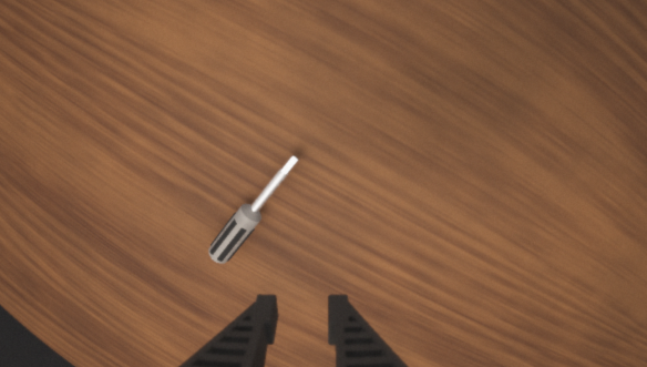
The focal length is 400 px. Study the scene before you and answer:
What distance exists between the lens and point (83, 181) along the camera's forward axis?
228 mm

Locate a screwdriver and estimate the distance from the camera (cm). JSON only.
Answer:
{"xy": [247, 217], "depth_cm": 20.0}

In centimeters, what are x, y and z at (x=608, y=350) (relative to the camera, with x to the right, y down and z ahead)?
(19.7, 12.0, 21.4)

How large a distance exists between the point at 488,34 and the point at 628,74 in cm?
7.9

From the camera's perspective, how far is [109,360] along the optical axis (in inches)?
11.58

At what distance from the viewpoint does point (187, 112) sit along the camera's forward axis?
0.652 ft

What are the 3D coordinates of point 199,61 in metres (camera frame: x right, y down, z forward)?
(-0.062, -0.060, 0.188)

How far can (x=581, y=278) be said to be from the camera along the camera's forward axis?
198mm

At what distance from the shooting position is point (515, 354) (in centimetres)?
22.3

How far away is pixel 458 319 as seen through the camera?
219 millimetres

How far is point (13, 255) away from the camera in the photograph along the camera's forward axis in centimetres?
27.3

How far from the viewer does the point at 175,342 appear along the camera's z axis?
0.869 feet

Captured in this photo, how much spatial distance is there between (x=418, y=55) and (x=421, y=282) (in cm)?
12.0
